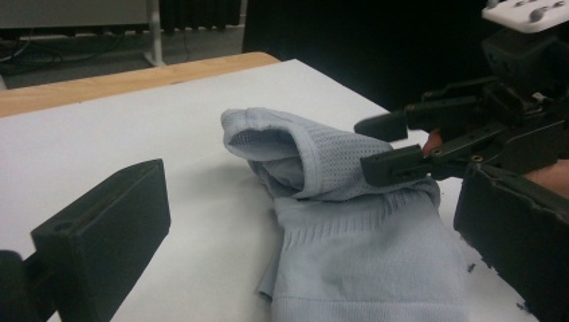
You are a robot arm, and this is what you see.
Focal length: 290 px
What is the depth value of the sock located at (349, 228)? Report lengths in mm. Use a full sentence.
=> The distance from the camera to the sock located at (349, 228) is 222 mm.
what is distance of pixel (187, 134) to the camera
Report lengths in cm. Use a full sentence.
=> Measured from the camera, pixel (187, 134) is 35.0 cm away.
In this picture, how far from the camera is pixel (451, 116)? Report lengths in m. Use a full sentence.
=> The camera sees pixel (451, 116) at a depth of 0.221 m.
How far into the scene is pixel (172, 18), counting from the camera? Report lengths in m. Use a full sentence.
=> The estimated depth of pixel (172, 18) from the camera is 2.150 m.
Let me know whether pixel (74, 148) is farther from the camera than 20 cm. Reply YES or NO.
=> YES.
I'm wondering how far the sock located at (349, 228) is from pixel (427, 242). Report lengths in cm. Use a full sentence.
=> The sock located at (349, 228) lies at a distance from pixel (427, 242) of about 5.4 cm.
